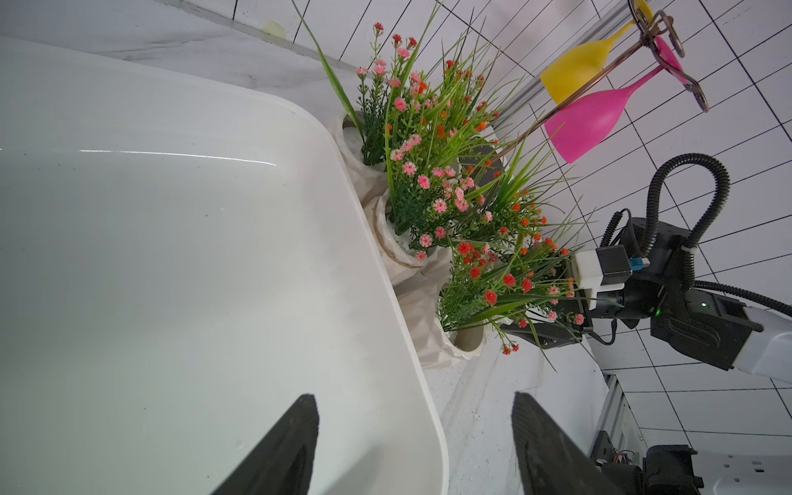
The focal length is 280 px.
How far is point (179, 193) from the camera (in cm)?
22.4
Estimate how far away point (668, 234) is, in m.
0.273
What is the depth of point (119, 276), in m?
0.186
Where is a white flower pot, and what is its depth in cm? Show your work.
Pixel: (400, 262)
Edge pixels: (369, 202), (412, 275)
Span in the image = sqrt((412 - 369)**2 + (275 - 202)**2) = 85 px
Physical span ~ 8.2 cm
Distance from the camera = focal length * physical span / span in the image = 280 * 8.2 / 85 = 27.0 cm
